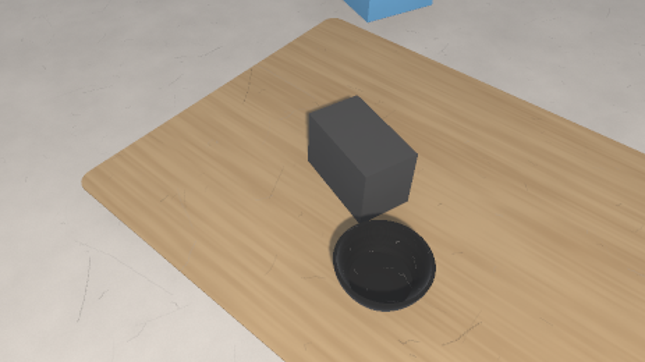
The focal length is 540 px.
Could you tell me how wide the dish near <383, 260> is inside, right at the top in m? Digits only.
0.050
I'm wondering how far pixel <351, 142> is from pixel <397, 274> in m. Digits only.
0.079
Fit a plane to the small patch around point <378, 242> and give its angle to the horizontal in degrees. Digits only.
62
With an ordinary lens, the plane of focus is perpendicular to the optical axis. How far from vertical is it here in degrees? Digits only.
48
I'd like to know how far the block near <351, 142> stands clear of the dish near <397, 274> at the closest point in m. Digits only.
0.014
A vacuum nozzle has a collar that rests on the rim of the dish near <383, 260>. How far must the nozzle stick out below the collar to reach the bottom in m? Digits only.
0.018
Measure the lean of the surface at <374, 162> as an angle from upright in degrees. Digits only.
90
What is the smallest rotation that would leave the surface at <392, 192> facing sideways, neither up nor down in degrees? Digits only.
0
